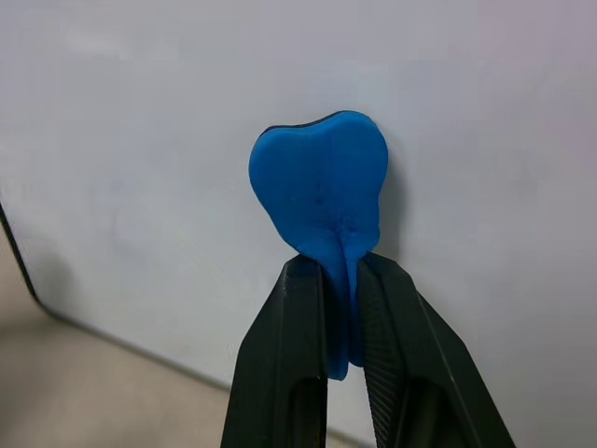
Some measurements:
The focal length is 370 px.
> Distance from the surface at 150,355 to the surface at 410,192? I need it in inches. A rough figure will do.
Best guess: 7 inches.
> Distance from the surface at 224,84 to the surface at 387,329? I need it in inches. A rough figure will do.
Best guess: 3 inches.
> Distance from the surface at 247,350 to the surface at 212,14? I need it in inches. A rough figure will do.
Best guess: 3 inches.
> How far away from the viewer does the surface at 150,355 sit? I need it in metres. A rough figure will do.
I'd estimate 0.21 metres.
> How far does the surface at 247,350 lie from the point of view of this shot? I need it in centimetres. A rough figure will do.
Roughly 7 centimetres.
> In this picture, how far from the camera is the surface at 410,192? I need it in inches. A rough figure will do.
Somewhere near 4 inches.
